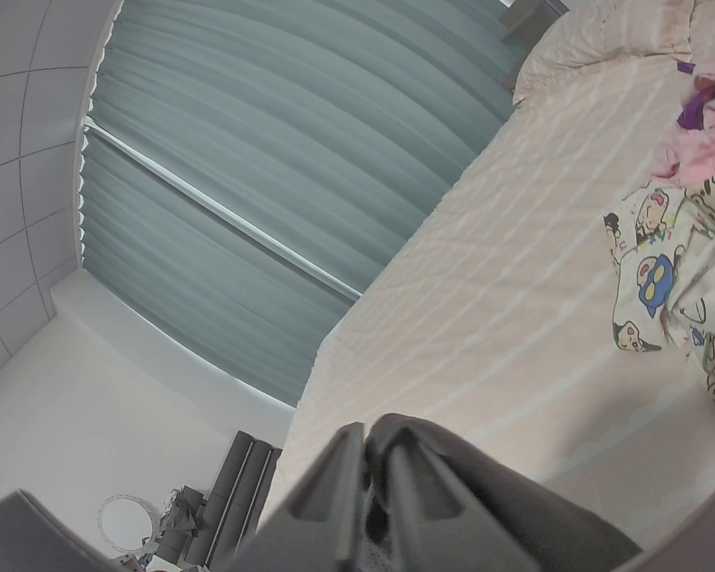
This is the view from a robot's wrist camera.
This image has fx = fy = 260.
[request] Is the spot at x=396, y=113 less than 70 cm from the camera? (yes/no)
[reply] No
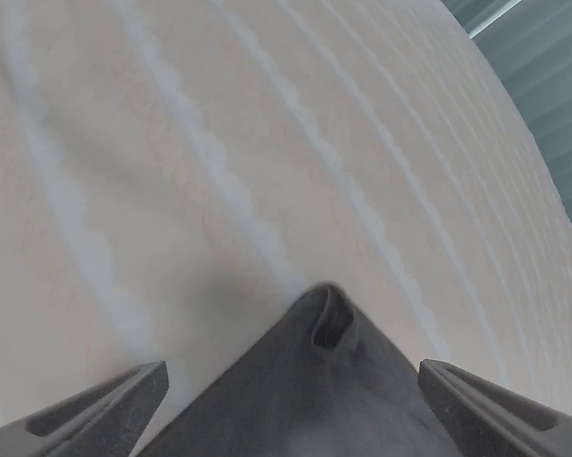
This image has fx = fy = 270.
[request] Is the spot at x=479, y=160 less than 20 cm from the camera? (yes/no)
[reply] No
